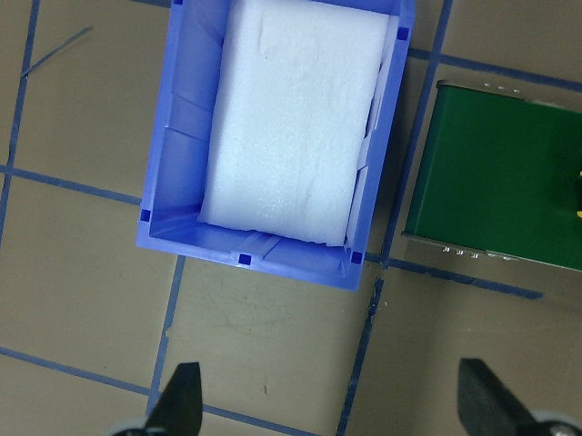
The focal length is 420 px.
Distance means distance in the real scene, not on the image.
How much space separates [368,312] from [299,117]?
0.240 m

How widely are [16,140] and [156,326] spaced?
291 mm

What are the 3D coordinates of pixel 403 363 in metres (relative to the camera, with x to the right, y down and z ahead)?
(0.131, 0.172, 0.504)

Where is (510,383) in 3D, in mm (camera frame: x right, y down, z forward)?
(255, 193, 495)

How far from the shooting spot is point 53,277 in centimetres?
53.5

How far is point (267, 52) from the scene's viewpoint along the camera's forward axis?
0.455m

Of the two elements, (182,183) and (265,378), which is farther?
(265,378)

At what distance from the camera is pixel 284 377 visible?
1.701 ft

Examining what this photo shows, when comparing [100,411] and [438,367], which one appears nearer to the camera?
[438,367]

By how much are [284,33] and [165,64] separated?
15.0 cm

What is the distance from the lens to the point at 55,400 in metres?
0.550

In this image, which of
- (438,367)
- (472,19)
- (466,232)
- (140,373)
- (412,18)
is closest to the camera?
(412,18)

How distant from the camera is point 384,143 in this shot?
34.9 centimetres

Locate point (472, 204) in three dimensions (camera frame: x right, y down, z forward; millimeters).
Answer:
(173, -14, 408)

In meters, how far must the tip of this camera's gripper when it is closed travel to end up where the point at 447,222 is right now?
0.292

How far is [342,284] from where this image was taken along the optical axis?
0.361 metres

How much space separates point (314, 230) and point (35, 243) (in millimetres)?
356

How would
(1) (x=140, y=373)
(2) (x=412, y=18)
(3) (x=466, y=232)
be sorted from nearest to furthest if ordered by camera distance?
(2) (x=412, y=18), (3) (x=466, y=232), (1) (x=140, y=373)

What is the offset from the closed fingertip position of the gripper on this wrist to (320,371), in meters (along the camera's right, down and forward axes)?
(0.020, 0.128, 0.354)

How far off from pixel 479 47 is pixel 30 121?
0.538 meters

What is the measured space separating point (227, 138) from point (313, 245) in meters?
0.152

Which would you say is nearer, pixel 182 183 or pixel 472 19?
pixel 182 183

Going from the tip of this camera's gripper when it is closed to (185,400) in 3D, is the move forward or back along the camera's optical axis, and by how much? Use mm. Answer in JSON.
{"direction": "back", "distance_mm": 34}

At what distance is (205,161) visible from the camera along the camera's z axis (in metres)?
0.473

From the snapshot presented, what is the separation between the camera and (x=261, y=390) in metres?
0.522

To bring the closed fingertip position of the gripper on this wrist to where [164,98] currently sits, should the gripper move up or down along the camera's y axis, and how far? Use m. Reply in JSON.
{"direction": "up", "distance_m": 0.162}

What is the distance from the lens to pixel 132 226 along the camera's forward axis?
520 mm
